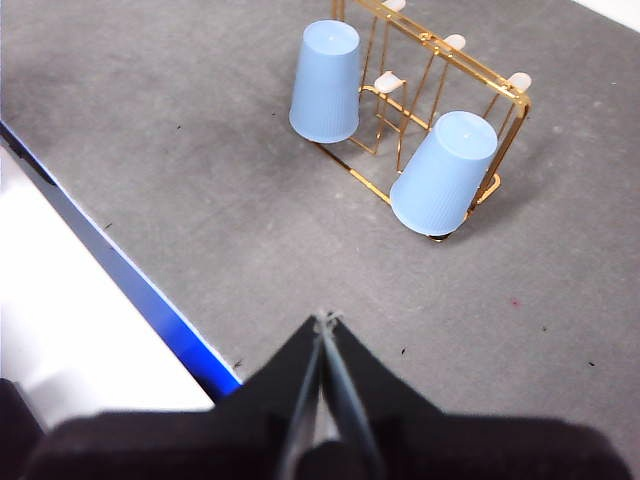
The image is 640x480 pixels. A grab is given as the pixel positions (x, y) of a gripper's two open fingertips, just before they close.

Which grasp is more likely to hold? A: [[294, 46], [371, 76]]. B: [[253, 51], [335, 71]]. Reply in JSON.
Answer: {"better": "A", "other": "finger_hits_object"}

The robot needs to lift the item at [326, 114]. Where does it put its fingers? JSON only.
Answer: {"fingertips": [[286, 67], [368, 72]]}

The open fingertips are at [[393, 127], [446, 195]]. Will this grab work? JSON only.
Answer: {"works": false, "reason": "slips"}

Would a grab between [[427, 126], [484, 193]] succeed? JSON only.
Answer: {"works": true}

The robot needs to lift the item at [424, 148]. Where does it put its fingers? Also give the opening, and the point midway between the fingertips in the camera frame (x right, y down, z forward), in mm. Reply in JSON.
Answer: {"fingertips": [[406, 148], [494, 182]], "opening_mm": 85, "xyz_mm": [112, -67, 413]}

